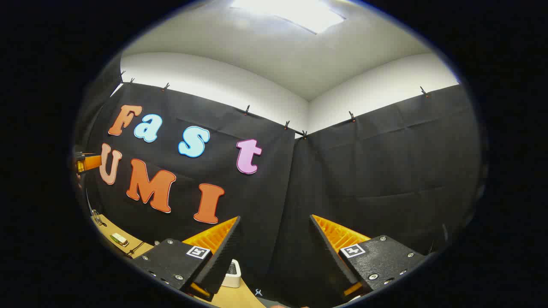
What's the z-distance of point (379, 111) from the camera?
Answer:
Roughly 53.2 centimetres.
In the actual world, point (379, 111) is how far from point (342, 139)?
Answer:
Roughly 29.7 centimetres.
How much distance separates the camera from point (240, 196)?
Answer:
Roughly 77.3 centimetres.
What distance separates point (289, 105) from the camera?
Answer:
Roughly 156.8 centimetres.
depth from camera for point (356, 90)
Answer:
Roughly 112.6 centimetres.
Is point (342, 139) nearer to the camera than point (309, 89), or the other way round?
Answer:
Point (342, 139).
